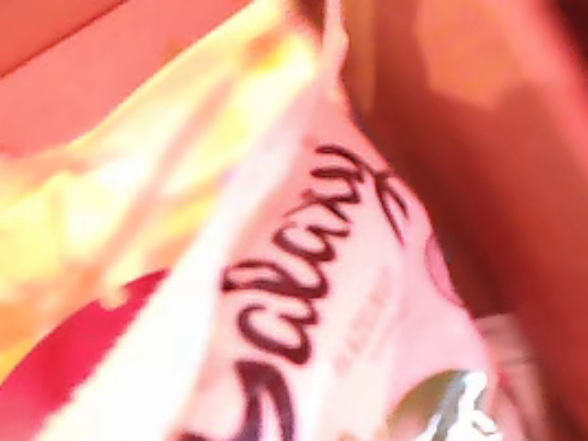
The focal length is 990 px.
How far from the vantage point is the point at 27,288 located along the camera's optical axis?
0.189 meters

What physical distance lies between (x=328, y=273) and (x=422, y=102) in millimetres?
91

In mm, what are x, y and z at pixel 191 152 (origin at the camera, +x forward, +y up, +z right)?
(201, 13, -20)

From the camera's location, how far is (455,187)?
0.687 ft

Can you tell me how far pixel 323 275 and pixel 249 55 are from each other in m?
0.098

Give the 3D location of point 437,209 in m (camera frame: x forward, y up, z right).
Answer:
(0.222, 0.002, 0.032)

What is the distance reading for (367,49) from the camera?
8.15 inches

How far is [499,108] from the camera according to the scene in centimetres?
17.8

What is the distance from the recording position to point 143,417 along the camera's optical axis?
9.3 cm

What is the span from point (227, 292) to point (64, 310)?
91 mm

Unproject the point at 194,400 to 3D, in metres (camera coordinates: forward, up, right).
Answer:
(0.096, -0.018, -0.010)

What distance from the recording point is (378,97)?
0.215m

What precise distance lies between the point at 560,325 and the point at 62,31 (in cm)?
11.6

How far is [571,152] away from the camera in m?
0.166

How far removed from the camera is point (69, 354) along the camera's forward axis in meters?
0.188

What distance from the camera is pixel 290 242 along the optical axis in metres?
0.117

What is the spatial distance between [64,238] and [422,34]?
0.254ft

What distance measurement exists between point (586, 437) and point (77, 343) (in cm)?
11.9
